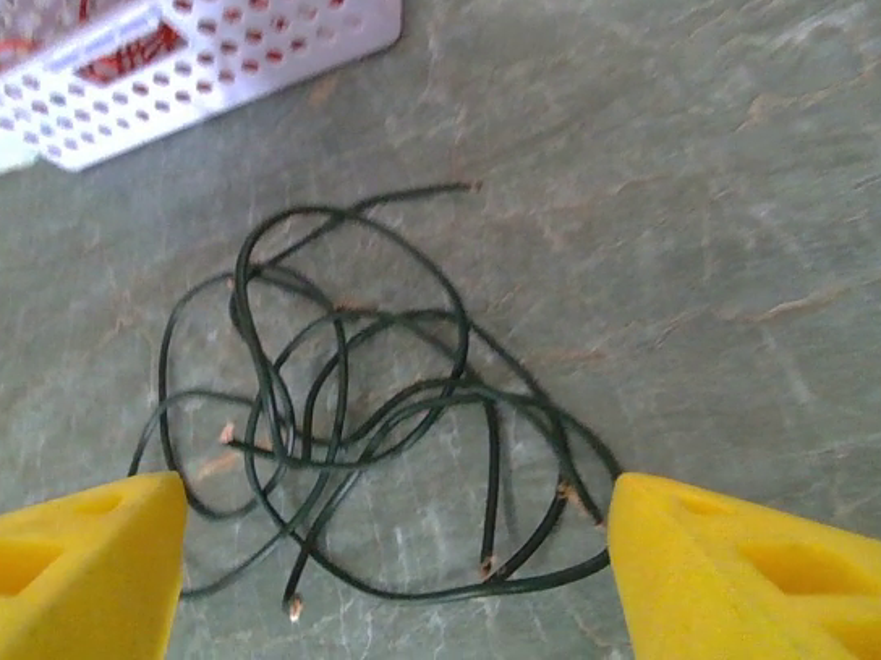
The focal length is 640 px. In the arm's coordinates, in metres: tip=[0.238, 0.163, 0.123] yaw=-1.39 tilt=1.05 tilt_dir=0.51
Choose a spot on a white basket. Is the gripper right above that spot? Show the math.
White basket: pixel (295, 0)
Going straight down, the gripper lands at: (587, 556)
Gap right in the picture ≈ -0.079 m
Gap up in the picture ≈ 0.216 m
Picture right, in the arm's axes = (cos(yaw), sin(yaw)) = (cos(-1.39), sin(-1.39)) = (0.180, -0.984)
Picture up, in the arm's axes = (-sin(yaw), cos(yaw)) = (0.984, 0.180)
Move = gap right × picture right + gap up × picture up = -0.079 × (0.180, -0.984) + 0.216 × (0.984, 0.180) = (0.198, 0.117) m
New position = tip + move = (0.238, 0.163) + (0.198, 0.117) = (0.436, 0.280) m
Length of the move = √(0.198² + 0.117²) = 0.230 m
Lined up (within 0.02 m)? 0.230 ≥ 0.02, so no
